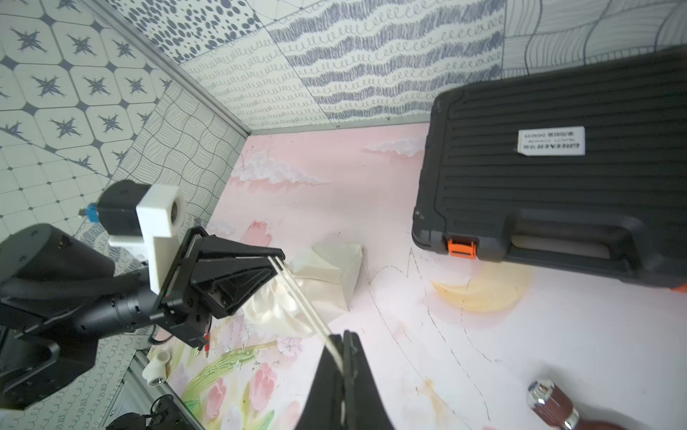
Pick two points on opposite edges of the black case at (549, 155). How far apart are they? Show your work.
Actual size ~ 26.8 cm
Opposite edges: (549, 72), (549, 266)
Apparent size = 266 - 72 = 194 px
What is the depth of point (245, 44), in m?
0.546
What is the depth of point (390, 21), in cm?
40.0
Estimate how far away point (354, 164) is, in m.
0.584
